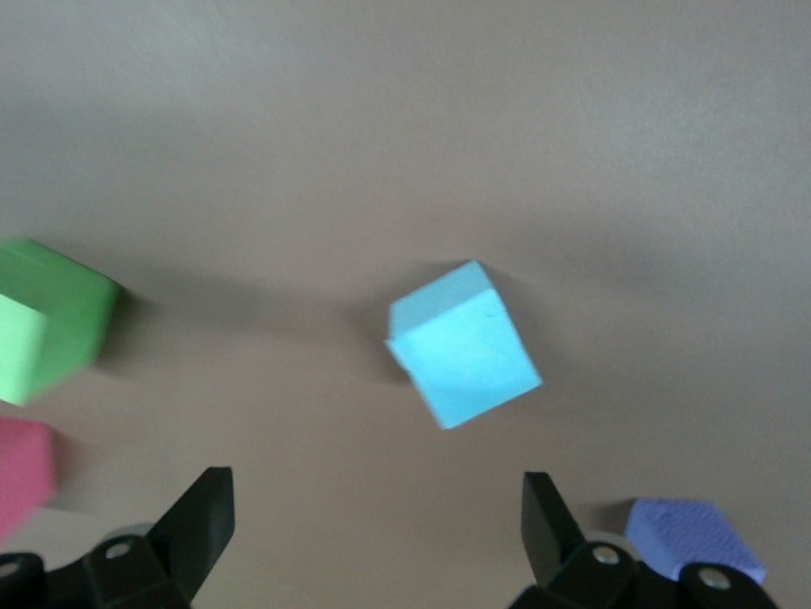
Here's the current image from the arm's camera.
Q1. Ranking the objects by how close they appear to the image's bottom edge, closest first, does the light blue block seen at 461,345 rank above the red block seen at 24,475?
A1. no

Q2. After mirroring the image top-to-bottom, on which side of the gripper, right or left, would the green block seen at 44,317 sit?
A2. left

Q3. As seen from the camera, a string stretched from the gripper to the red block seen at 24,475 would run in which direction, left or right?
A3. left

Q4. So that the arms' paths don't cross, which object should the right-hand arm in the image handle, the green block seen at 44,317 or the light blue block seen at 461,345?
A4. the light blue block

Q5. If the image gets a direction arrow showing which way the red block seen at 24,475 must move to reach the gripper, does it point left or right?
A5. right

